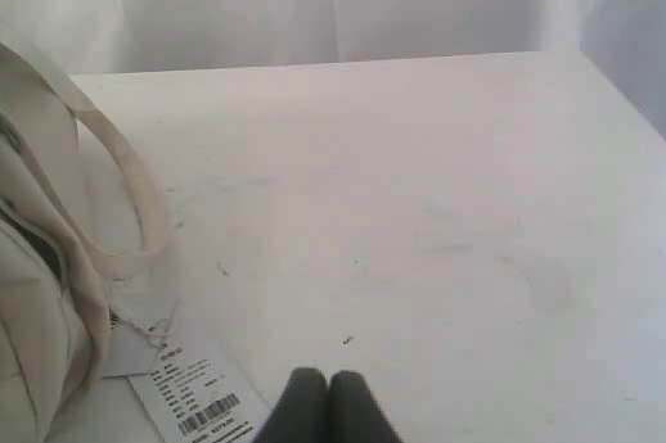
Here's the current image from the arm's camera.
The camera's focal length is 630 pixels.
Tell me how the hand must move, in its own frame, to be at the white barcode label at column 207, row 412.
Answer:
Left by 5.6 cm / down by 11.0 cm / forward by 16.0 cm
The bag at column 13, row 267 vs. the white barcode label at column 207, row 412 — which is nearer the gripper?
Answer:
The bag
